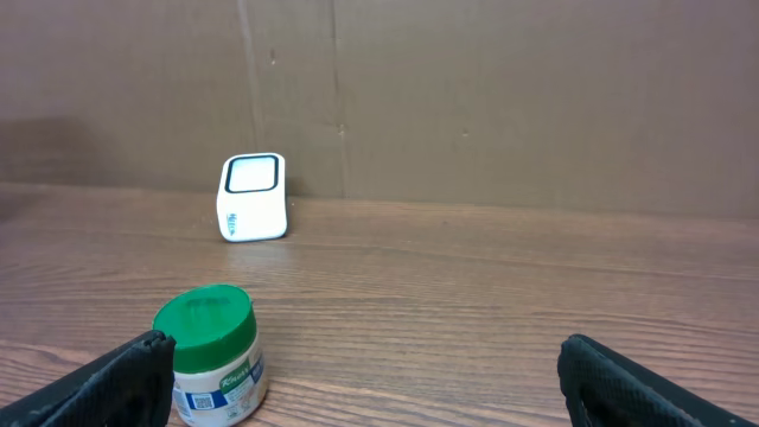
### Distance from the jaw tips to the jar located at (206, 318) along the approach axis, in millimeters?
136 mm

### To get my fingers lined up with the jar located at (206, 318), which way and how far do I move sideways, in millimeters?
117 mm left

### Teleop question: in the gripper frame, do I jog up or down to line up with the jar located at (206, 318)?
down

